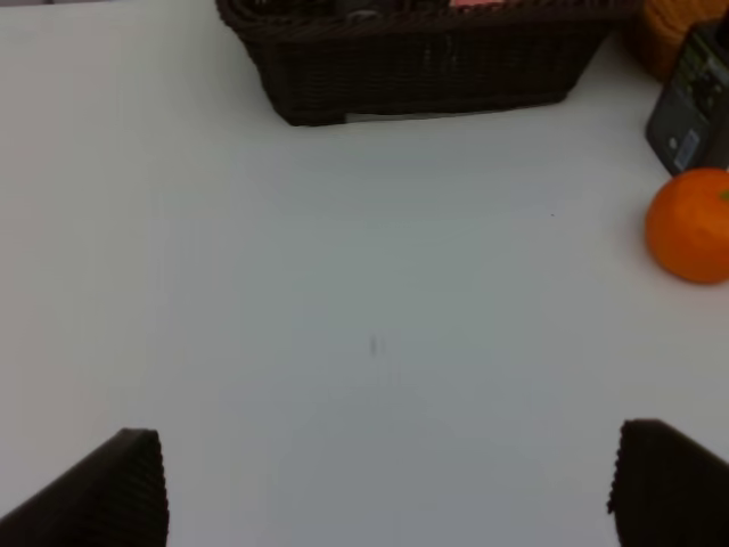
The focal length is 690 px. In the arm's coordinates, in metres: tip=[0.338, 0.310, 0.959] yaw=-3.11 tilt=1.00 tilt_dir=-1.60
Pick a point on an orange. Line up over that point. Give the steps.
Orange: pixel (687, 219)
Spot straight below the gripper: below the image
Gap right in the image ~ 0.219 m
Gap up in the image ~ 0.233 m
Image right, in the arm's axes = (cos(yaw), sin(yaw)) = (cos(-3.11), sin(-3.11)) = (-1.000, -0.032)
Image up, in the arm's axes = (-sin(yaw), cos(yaw)) = (0.032, -1.000)
Move = gap right * image right + gap up * image up = 0.219 * (-1.000, -0.032) + 0.233 * (0.032, -1.000) = (-0.212, -0.240) m
Target = tip + move = (0.338, 0.310) + (-0.212, -0.240) = (0.126, 0.070) m
Distance to move = sqrt((-0.212)**2 + (-0.240)**2) = 0.320 m
Lined up already (within 0.02 m)? 0.320 >= 0.02, so no
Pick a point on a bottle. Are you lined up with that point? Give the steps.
Bottle: pixel (687, 131)
Spot straight below the gripper: below the image
Gap right in the image ~ 0.241 m
Gap up in the image ~ 0.313 m
Image right, in the arm's axes = (cos(yaw), sin(yaw)) = (cos(-3.11), sin(-3.11)) = (-1.000, -0.032)
Image up, in the arm's axes = (-sin(yaw), cos(yaw)) = (0.032, -1.000)
Move = gap right * image right + gap up * image up = 0.241 * (-1.000, -0.032) + 0.313 * (0.032, -1.000) = (-0.231, -0.321) m
Target = tip + move = (0.338, 0.310) + (-0.231, -0.321) = (0.107, -0.011) m
Distance to move = sqrt((-0.231)**2 + (-0.321)**2) = 0.395 m
Lined up (within 0.02 m)? 0.395 >= 0.02, so no
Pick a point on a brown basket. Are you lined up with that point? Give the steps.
Brown basket: pixel (515, 54)
Spot straight below the gripper: below the image
Gap right in the image ~ 0.124 m
Gap up in the image ~ 0.372 m
Image right, in the arm's axes = (cos(yaw), sin(yaw)) = (cos(-3.11), sin(-3.11)) = (-1.000, -0.032)
Image up, in the arm's axes = (-sin(yaw), cos(yaw)) = (0.032, -1.000)
Move = gap right * image right + gap up * image up = 0.124 * (-1.000, -0.032) + 0.372 * (0.032, -1.000) = (-0.112, -0.376) m
Target = tip + move = (0.338, 0.310) + (-0.112, -0.376) = (0.226, -0.066) m
Distance to move = sqrt((-0.112)**2 + (-0.376)**2) = 0.392 m
Lined up (within 0.02 m)? 0.392 >= 0.02, so no
